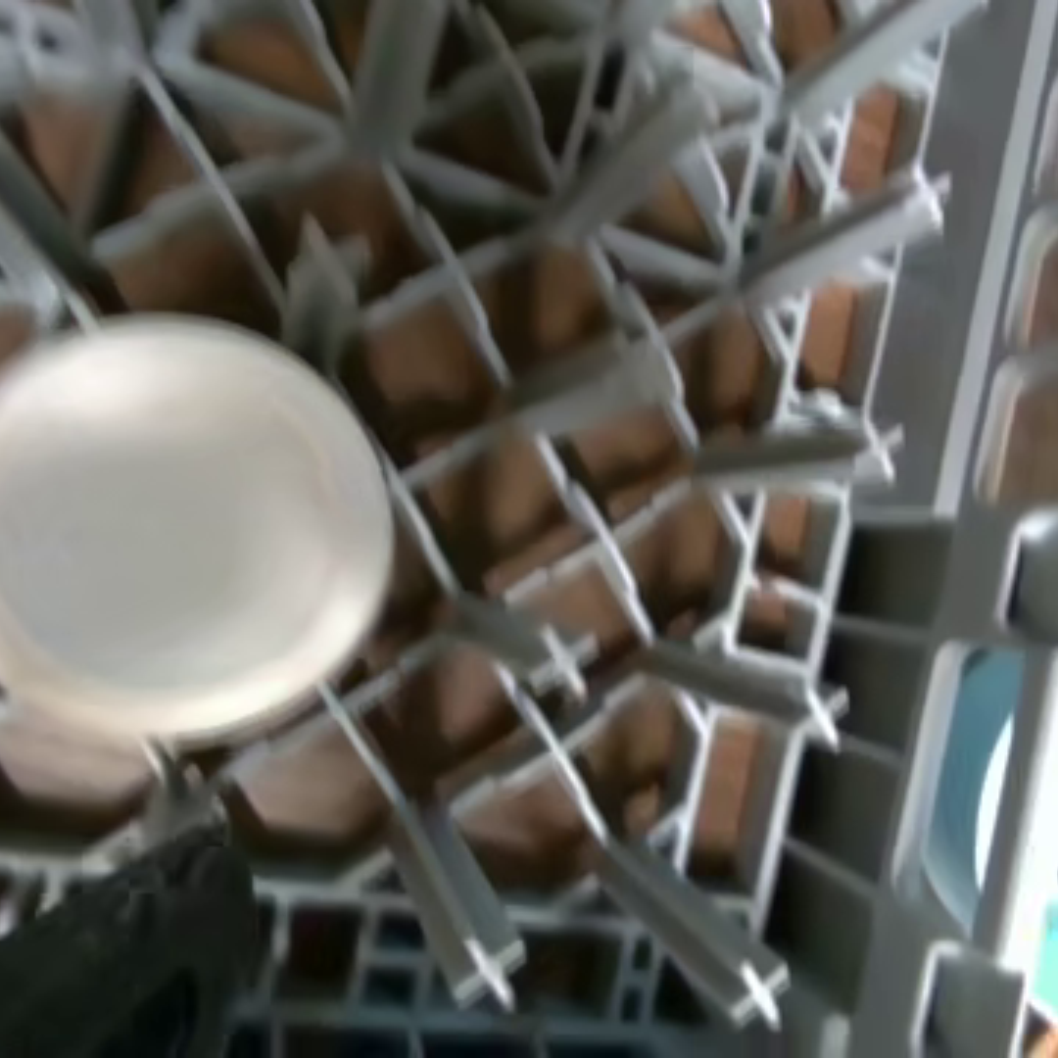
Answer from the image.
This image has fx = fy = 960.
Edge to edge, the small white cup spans 6.0 cm.
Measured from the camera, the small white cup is 13.3 cm away.
